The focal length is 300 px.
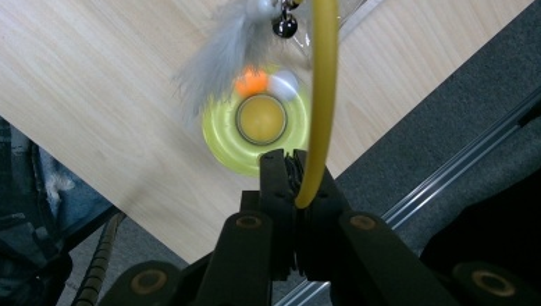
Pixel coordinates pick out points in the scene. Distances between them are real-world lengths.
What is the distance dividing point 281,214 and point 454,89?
3.866ft

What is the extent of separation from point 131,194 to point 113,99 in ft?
0.323

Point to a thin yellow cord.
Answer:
(323, 93)

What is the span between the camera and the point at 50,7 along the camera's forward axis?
25.7cm

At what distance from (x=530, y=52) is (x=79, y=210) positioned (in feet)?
4.525

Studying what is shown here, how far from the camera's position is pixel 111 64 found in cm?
27.7

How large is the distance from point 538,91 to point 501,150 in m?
0.238

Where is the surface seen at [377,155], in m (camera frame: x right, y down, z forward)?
(0.376, 0.008, 1.075)

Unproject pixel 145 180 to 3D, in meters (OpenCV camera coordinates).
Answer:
(-0.131, 0.028, 0.311)

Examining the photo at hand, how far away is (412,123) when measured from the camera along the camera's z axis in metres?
1.062

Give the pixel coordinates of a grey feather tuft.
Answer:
(225, 47)

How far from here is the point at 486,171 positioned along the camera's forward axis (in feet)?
3.808

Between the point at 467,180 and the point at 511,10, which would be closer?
the point at 511,10

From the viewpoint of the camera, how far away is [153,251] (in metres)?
1.046

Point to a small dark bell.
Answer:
[285,27]

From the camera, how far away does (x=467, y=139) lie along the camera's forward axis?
3.660 feet

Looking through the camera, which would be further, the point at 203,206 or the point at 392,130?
the point at 392,130

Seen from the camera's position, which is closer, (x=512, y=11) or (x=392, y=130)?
(x=512, y=11)

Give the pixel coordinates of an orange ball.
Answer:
(251, 81)

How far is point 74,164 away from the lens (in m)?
0.296

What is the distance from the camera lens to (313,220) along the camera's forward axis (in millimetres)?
79
